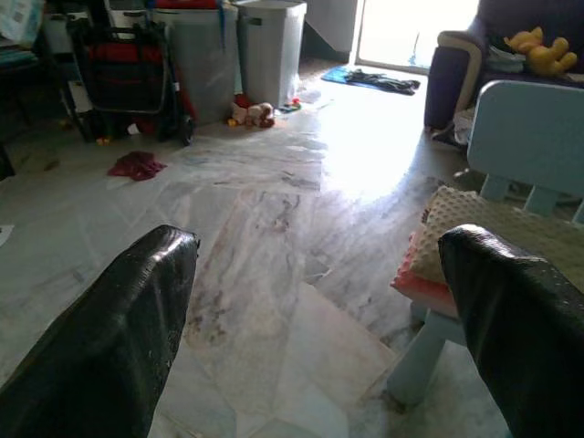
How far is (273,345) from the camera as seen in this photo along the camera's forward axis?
0.98 metres

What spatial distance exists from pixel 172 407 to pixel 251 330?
26.1 cm

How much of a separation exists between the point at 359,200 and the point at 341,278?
45.4 cm

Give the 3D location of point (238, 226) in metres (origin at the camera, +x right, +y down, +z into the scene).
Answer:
(-0.200, 0.048, 1.359)

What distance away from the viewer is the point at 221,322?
40.29 inches

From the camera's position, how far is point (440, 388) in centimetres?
90.9

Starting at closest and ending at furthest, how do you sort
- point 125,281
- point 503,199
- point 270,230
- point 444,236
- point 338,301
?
point 125,281 → point 444,236 → point 503,199 → point 338,301 → point 270,230

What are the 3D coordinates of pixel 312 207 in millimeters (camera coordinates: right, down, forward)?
(73, -23, 1475)

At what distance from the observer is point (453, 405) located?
0.88 metres

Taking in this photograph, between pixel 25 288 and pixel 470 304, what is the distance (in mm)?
1304

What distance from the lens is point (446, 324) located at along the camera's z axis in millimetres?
710

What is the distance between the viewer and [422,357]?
31.78 inches

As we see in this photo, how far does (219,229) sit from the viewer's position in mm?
1339

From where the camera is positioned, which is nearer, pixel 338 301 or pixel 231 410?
pixel 231 410

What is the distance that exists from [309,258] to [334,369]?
1.298ft

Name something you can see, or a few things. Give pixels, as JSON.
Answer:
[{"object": "yellow soft toy", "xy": [538, 51]}]

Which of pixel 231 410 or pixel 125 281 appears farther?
pixel 231 410

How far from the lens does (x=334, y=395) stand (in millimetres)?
881
